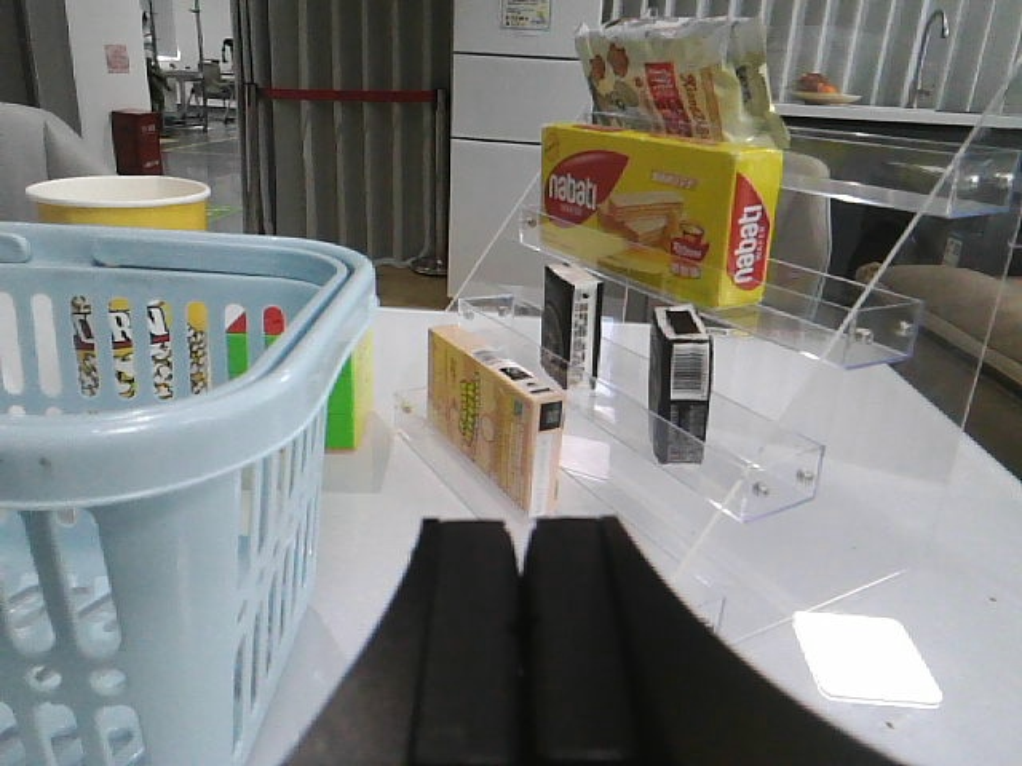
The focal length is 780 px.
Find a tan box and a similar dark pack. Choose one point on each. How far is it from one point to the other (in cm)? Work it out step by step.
Tan box: pixel (497, 415), depth: about 50.8 cm
Similar dark pack: pixel (570, 324), depth: about 49.9 cm
Gap across the image: about 7.5 cm
Depth gap = 50.8 - 49.9 = 0.9 cm
Distance = sqrt(gap across the image^2 + depth gap^2) = sqrt(7.5^2 + 0.9^2) = 7.6 cm
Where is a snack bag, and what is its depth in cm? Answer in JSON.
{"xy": [679, 72], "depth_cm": 49.7}
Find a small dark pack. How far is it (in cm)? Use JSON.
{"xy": [679, 385], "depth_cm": 42.3}
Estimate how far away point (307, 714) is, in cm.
35.0
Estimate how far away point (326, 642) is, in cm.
39.2
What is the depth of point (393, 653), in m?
0.081
